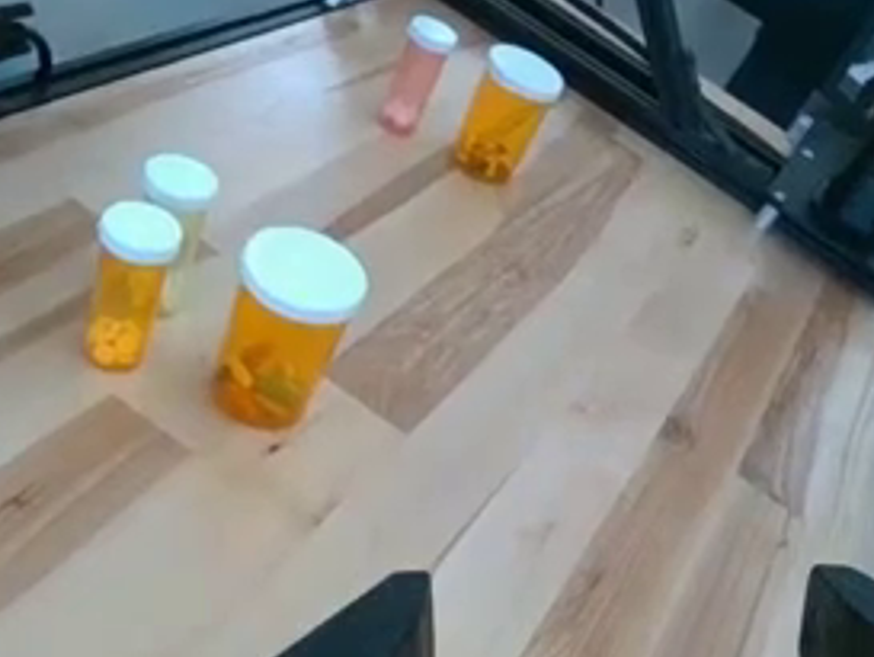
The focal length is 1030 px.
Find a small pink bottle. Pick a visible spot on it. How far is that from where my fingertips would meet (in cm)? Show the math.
Where the fingertips would meet: at (625, 613), depth ≈ 10.9 cm
Small pink bottle: at (430, 36), depth ≈ 57.5 cm
Forward = object depth - fingertip depth = 57.5 - 10.9 = 46.6 cm
Right of the fingertips ≈ -6.4 cm
Down from the fingertips ≈ -24.2 cm
Total distance = sqrt(forward^2 + right^2 + down^2) = sqrt(46.6^2 + (-6.4)^2 + (-24.2)^2) = 52.9 cm
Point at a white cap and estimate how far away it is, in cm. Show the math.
Location: (302, 270)
Opposite edges: (241, 275), (366, 275)
Size in pixels = 366 - 241 = 125 px
Actual size ≈ 4.4 cm
Distance = focal length * actual size / size in pixels = 1030 * 4.4 / 125 = 36.3 cm
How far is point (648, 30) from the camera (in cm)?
71.1
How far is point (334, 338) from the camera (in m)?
0.374
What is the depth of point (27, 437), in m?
0.350
